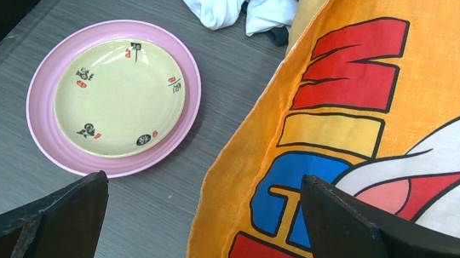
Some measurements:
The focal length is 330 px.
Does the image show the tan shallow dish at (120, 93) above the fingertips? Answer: Yes
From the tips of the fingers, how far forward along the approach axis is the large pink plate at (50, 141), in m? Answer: Roughly 0.149m
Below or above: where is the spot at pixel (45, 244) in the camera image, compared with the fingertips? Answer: Below
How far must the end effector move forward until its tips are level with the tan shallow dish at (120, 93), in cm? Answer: Roughly 21.4cm
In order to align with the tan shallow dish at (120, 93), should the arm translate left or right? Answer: Left
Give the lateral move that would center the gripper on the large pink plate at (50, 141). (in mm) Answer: Left 170mm
